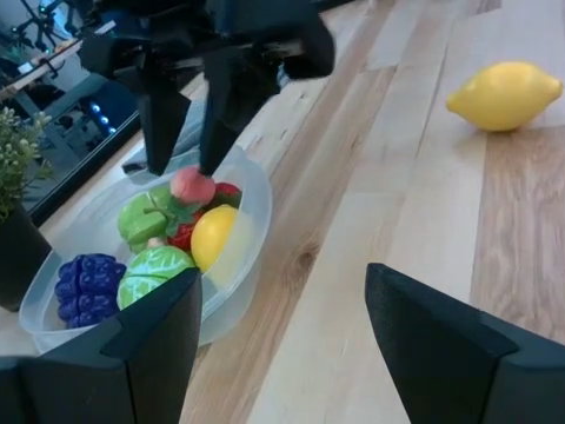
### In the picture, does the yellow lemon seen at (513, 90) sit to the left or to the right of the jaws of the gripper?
Right

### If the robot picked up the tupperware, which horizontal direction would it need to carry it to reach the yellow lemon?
Right

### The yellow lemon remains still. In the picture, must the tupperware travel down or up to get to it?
Up

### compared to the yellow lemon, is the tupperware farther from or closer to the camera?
Farther

